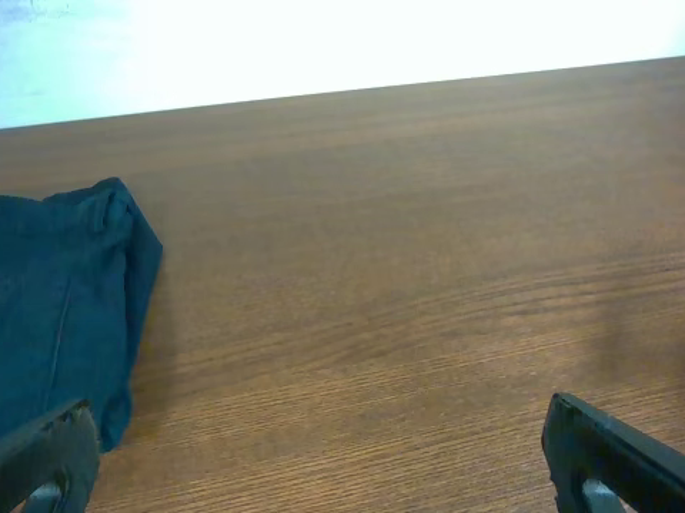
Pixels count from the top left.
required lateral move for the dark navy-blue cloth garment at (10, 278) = Left.
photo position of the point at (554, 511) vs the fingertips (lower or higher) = Lower.
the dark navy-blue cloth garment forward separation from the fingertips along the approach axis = 18.3 cm.
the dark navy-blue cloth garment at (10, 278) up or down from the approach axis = Down.
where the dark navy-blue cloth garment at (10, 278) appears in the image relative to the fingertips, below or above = Above.
